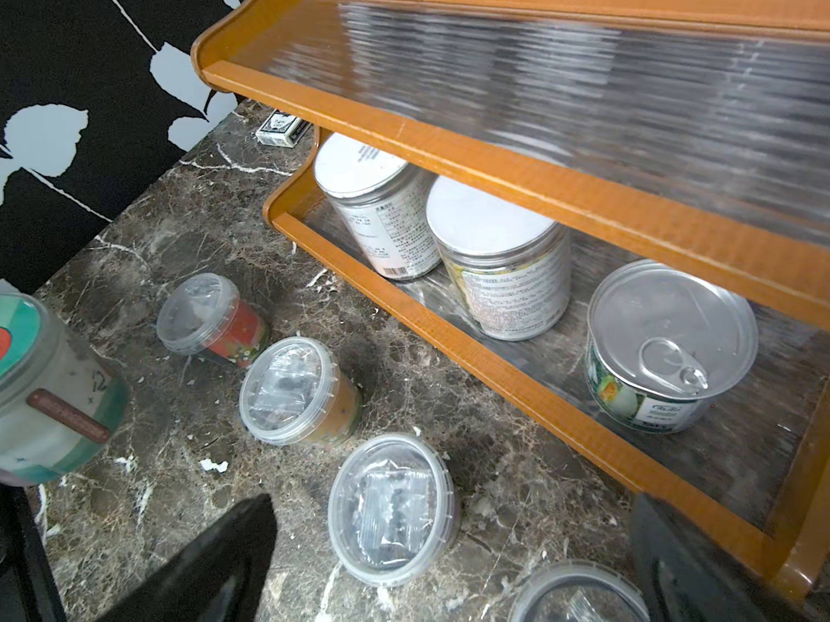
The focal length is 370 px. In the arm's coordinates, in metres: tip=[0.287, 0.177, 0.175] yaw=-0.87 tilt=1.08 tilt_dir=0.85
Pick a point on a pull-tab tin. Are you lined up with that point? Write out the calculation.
Pull-tab tin: pixel (666, 345)
Spot straight below the gripper: (519, 546)
Error right in the image ≈ 0.089 m
Error up in the image ≈ 0.074 m
Image right, in the arm's axes = (cos(yaw), sin(yaw)) = (cos(-0.87), sin(-0.87)) = (0.645, -0.764)
Image up, in the arm's axes = (-sin(yaw), cos(yaw)) = (0.764, 0.645)
Move = error right × image right + error up × image up = 0.089 × (0.645, -0.764) + 0.074 × (0.764, 0.645) = (0.114, -0.020) m
Target = tip + move = (0.287, 0.177) + (0.114, -0.020) = (0.401, 0.157) m
Length of the move = √(0.114² + (-0.020)²) = 0.116 m
Lined up (within 0.02 m)? 0.116 ≥ 0.02, so no
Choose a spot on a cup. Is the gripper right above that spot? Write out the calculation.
Cup: pixel (581, 596)
Spot straight below the gripper: (519, 546)
Error right in the image ≈ 0.031 m
Error up in the image ≈ -0.019 m
Image right, in the arm's axes = (cos(yaw), sin(yaw)) = (cos(-0.87), sin(-0.87)) = (0.645, -0.764)
Image up, in the arm's axes = (-sin(yaw), cos(yaw)) = (0.764, 0.645)
Move = error right × image right + error up × image up = 0.031 × (0.645, -0.764) + (-0.019) × (0.764, 0.645) = (0.005, -0.036) m
Target = tip + move = (0.287, 0.177) + (0.005, -0.036) = (0.292, 0.141) m
Length of the move = √(0.005² + (-0.036)²) = 0.036 m
Lined up (within 0.02 m)? 0.036 ≥ 0.02, so no
